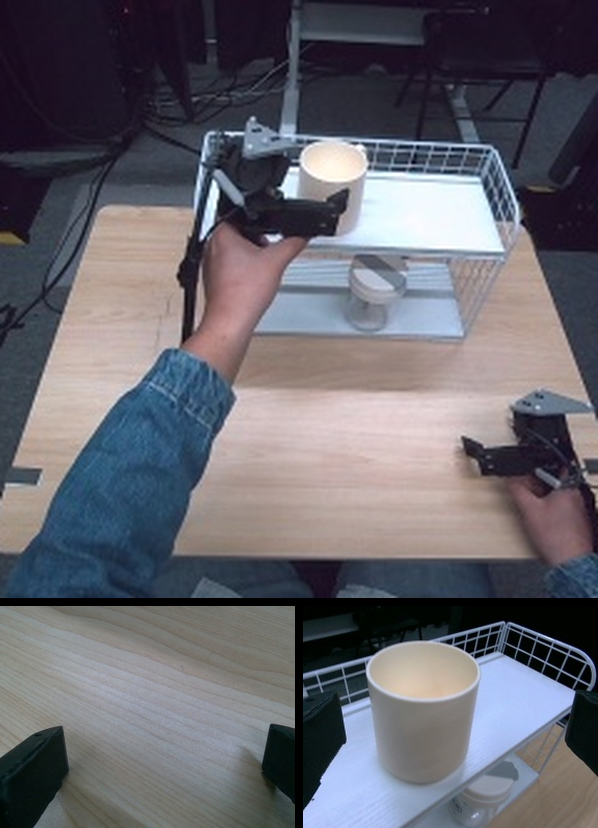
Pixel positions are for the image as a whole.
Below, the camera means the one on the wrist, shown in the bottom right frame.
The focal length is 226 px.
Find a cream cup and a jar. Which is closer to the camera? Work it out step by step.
Cream cup: pixel (423, 707), depth ≈ 13.4 cm
Jar: pixel (482, 797), depth ≈ 26.5 cm
Comparison: 13.4 < 26.5
Closer to the camera: cream cup
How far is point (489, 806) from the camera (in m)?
0.274
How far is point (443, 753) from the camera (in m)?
0.167
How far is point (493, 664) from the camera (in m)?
0.352
